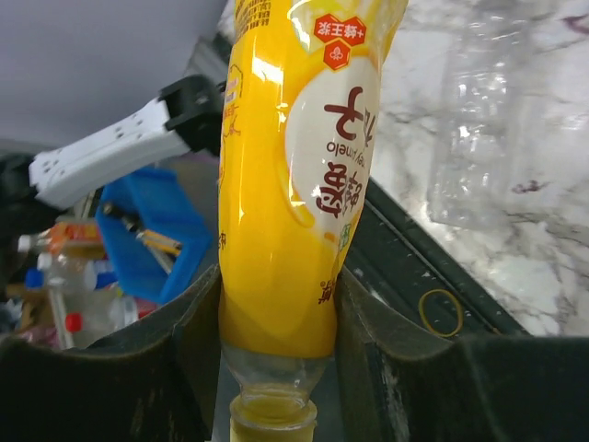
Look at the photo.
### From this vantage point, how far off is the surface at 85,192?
About 416 millimeters

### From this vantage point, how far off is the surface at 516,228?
About 312 millimeters

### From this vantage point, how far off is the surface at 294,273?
About 107 millimeters

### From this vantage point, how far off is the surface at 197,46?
About 698 millimeters

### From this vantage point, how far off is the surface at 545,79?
About 301 millimeters

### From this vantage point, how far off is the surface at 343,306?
About 112 millimeters

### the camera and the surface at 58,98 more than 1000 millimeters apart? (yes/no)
No

